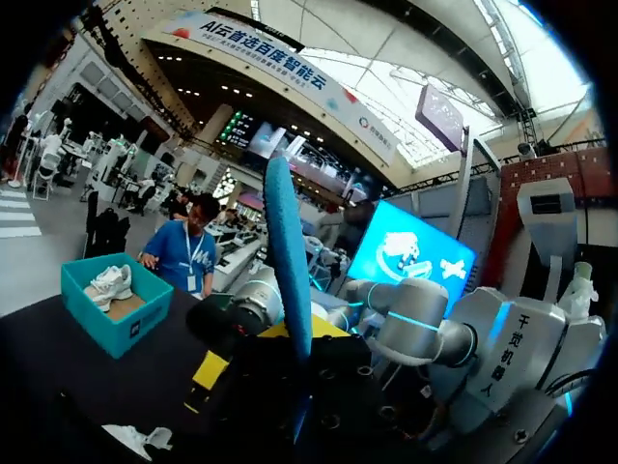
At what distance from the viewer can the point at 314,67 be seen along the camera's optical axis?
5289 mm

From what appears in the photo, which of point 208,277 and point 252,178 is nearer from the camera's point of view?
point 208,277

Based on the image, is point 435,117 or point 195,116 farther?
point 195,116

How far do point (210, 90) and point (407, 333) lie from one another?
8469 millimetres

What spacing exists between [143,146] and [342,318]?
7949 millimetres

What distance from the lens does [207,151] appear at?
6.51 m

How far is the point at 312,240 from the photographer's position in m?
3.01

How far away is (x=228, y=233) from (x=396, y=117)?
6022mm

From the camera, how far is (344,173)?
6782 mm

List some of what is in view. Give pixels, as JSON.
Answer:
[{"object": "sneaker", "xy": [111, 284]}, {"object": "box", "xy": [109, 326]}]

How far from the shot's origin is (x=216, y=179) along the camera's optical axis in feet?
21.80

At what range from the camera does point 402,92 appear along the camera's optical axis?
4.54 meters

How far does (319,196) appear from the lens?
7249 millimetres

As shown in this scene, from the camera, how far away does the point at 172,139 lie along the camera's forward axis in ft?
19.35

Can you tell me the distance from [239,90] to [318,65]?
2.90 meters

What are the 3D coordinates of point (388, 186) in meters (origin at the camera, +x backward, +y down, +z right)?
(-6.520, -1.757, 2.827)

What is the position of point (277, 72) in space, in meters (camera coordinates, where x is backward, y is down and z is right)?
(-5.261, -5.584, -0.997)

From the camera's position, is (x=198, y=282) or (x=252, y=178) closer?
(x=198, y=282)
